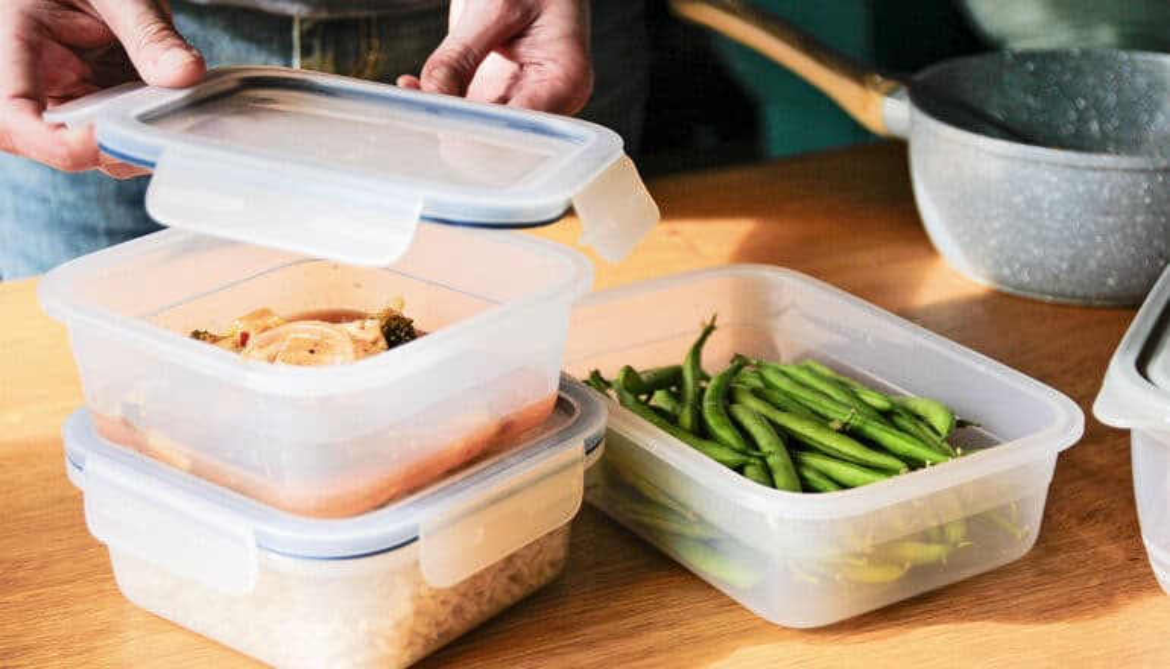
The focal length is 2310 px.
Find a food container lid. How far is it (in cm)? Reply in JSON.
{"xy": [360, 163], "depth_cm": 70.1}
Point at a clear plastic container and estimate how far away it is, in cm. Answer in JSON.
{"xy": [339, 403], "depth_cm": 67.5}
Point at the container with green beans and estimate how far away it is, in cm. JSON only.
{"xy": [812, 440], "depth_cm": 79.7}
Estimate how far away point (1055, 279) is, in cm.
98.4
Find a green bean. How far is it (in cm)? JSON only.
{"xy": [854, 420], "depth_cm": 80.5}
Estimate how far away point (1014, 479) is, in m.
0.766
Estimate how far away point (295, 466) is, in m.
0.683
